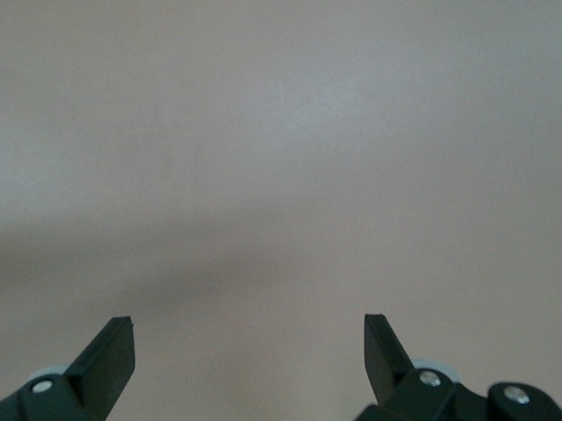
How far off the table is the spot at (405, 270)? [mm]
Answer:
0 millimeters
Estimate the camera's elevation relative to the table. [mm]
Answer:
631 millimeters
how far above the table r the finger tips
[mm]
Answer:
472 millimeters
